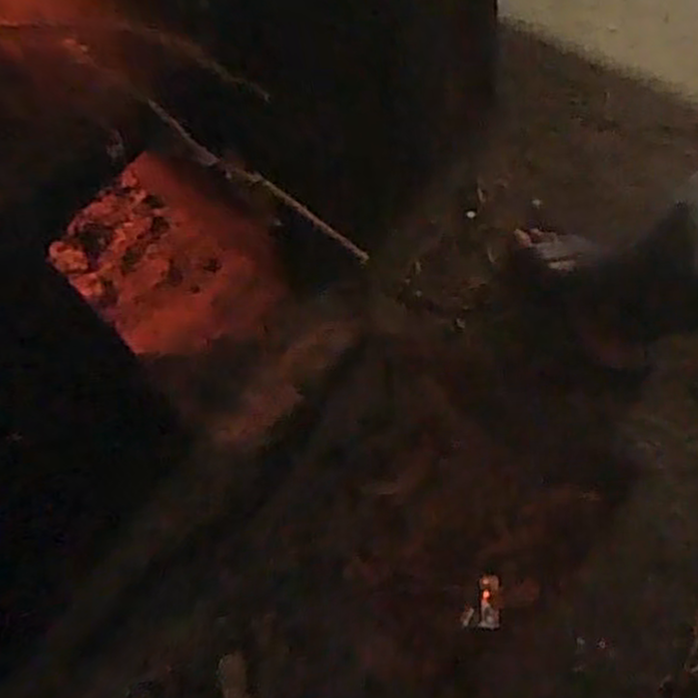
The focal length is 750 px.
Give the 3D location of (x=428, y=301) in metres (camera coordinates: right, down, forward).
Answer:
(0.107, -0.061, 0.968)

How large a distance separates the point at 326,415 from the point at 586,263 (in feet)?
1.287

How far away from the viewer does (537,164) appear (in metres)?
1.048

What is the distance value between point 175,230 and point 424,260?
304mm

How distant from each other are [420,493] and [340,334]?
0.792ft

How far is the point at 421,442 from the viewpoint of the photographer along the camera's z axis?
1016 mm

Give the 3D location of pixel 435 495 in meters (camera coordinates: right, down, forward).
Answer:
(0.121, 0.199, 1.010)

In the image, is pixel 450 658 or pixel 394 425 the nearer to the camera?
pixel 450 658

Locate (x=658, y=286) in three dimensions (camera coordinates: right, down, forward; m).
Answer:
(0.391, -0.081, 0.889)

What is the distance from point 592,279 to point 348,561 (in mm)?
482

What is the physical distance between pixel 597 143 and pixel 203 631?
836mm

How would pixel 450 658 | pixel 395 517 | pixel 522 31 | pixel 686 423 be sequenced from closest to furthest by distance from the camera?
pixel 686 423 → pixel 450 658 → pixel 395 517 → pixel 522 31

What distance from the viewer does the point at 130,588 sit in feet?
3.080

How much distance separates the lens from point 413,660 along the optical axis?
0.932m

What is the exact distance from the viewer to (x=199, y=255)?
994mm

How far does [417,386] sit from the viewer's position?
1000 mm

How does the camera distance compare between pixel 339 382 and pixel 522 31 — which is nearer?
pixel 339 382

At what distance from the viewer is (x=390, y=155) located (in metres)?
1.064

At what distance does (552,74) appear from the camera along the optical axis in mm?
1117

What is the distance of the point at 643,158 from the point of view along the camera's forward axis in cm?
102.3

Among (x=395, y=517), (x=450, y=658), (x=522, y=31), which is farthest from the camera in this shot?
(x=522, y=31)

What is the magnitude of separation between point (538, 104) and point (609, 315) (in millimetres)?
388

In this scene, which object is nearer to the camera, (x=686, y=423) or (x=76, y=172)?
(x=686, y=423)
